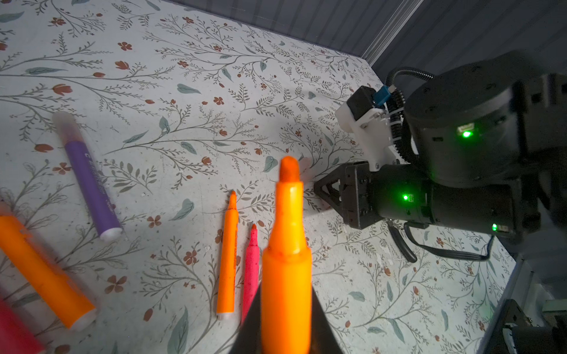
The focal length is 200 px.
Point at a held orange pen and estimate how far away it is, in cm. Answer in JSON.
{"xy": [287, 275], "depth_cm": 5.6}
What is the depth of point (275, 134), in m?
0.331
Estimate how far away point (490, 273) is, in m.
0.413
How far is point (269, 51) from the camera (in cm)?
45.0
